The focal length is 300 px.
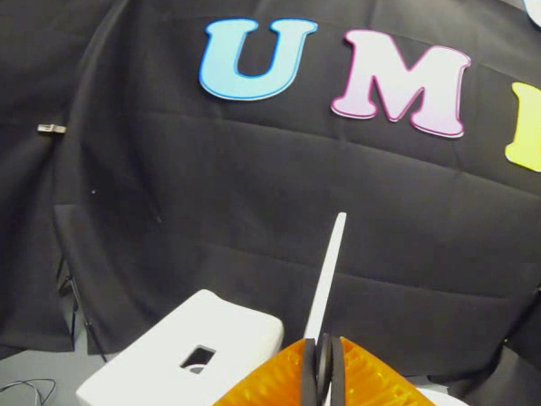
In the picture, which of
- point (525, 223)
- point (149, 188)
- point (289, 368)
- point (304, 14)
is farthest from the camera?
point (149, 188)

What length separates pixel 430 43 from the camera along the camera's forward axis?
639 millimetres

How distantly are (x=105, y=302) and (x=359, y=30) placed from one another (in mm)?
1451

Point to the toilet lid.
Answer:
(328,275)

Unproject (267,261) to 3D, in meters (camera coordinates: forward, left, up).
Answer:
(0.818, 0.011, -0.186)

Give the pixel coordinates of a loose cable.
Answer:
[27,402]

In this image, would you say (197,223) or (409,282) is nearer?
(409,282)

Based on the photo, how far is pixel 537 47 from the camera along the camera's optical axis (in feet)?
1.73

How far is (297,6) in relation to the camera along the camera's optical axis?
0.73 meters

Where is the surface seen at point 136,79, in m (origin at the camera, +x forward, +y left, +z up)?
(0.882, 0.488, 0.494)

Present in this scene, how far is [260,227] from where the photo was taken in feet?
2.67

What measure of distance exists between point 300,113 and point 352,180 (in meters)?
0.24

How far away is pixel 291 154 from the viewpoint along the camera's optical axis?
767mm

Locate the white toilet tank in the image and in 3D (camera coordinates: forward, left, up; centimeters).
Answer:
[181,372], at (29.1, 11.8, -22.5)

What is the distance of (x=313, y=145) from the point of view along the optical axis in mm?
748

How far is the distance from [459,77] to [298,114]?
0.47 m

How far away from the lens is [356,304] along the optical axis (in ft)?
2.49

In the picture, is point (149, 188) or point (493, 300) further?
point (149, 188)

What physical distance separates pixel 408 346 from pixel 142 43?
1496 millimetres

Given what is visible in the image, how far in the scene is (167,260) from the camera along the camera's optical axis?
36.59 inches
